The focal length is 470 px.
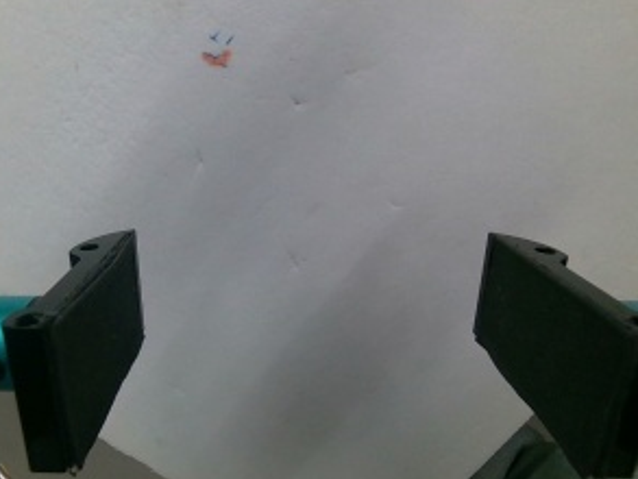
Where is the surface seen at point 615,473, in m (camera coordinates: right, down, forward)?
(0.042, 0.034, 0.073)

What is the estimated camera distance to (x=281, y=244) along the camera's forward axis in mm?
150

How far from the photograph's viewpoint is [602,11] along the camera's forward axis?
0.139m

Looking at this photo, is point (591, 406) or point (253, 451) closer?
point (591, 406)

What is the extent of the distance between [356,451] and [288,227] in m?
0.076

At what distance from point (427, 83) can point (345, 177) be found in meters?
0.036

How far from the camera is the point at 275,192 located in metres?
0.148

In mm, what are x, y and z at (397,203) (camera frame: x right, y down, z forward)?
(23, -11, 146)

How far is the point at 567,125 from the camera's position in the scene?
142mm

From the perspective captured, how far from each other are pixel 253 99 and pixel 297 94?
0.045 ft

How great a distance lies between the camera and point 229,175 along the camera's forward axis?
0.488ft

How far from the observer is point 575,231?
145mm

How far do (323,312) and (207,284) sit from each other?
0.126ft

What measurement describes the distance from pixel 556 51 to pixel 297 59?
0.073 meters

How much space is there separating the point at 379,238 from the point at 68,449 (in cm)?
10.3

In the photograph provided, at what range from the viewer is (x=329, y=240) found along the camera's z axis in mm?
149

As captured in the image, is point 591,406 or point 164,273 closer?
point 591,406

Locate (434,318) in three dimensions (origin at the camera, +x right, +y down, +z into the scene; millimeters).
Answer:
(35, 24, 149)

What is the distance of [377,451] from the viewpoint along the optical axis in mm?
154

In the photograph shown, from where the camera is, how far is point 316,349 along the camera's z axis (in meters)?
0.152

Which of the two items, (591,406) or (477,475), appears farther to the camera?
(477,475)
